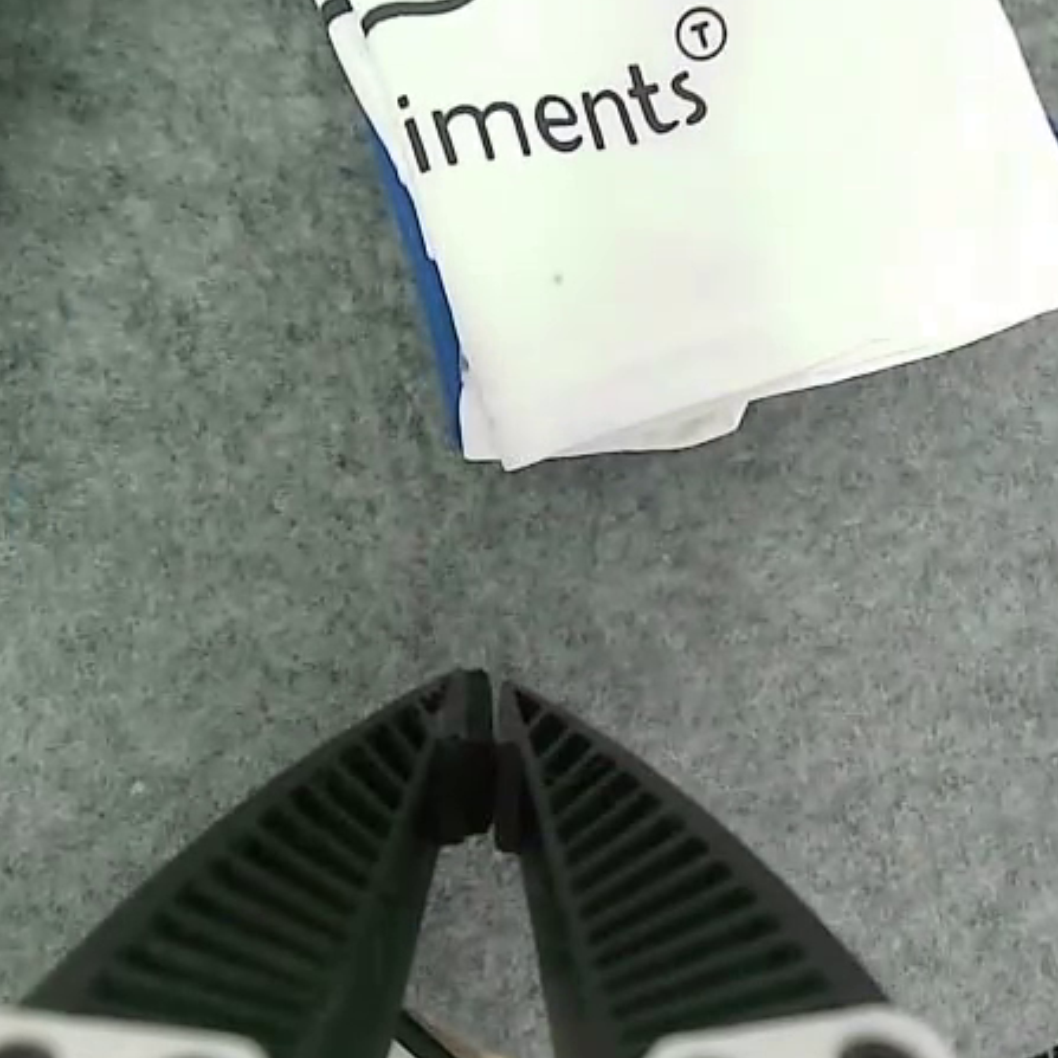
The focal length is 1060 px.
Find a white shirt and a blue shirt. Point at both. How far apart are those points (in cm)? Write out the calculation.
White shirt: at (730, 176), depth ≈ 24.4 cm
Blue shirt: at (415, 273), depth ≈ 26.0 cm
Gap across the image ≈ 7.6 cm
Depth gap = 26.0 − 24.4 = 1.6 cm
Straight-line distance = √(gap across the image² + depth gap²) = √(7.6² + 1.6²) = 7.8 cm
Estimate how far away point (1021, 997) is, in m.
0.291
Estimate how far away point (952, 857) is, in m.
0.288
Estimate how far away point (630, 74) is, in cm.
24.5
